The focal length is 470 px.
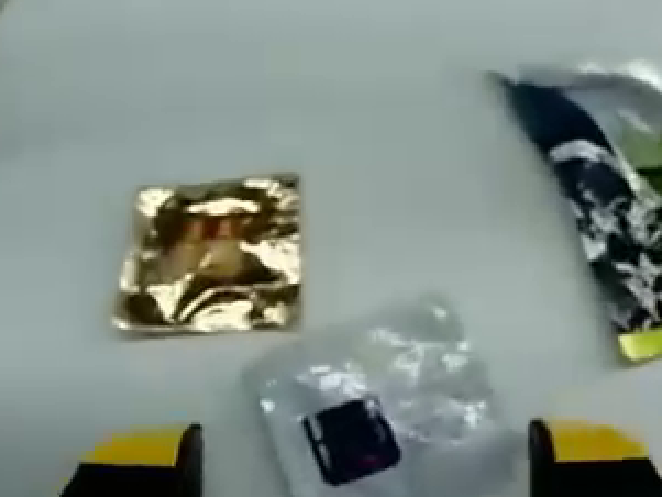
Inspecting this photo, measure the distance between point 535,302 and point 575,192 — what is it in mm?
53

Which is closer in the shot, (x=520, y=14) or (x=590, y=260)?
(x=590, y=260)

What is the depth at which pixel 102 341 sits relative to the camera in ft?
0.464

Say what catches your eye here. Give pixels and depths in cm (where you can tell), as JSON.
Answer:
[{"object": "black-and-green patterned pouch", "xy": [656, 210], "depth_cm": 15.7}, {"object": "gold foil sachet", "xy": [214, 256], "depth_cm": 15.8}, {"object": "white table", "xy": [328, 16], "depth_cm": 24.3}, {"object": "clear silvery sachet", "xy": [379, 423]}]

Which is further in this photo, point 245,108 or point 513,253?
point 245,108

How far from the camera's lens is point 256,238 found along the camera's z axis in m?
0.161

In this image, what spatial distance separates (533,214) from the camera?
6.37 inches

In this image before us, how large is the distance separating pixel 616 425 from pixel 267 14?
26.5 cm

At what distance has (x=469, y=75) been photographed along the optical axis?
209mm

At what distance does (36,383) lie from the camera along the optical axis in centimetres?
13.2

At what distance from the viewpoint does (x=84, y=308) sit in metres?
0.148

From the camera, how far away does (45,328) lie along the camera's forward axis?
0.144 metres

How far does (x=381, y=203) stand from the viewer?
0.550 feet

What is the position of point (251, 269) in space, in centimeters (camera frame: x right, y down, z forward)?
(-2.6, 0.7, 15.5)

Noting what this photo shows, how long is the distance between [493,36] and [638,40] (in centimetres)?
11.5

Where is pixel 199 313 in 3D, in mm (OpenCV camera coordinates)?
(-43, 21, 147)

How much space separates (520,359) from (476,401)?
0.020m

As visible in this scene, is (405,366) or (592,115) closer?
(405,366)
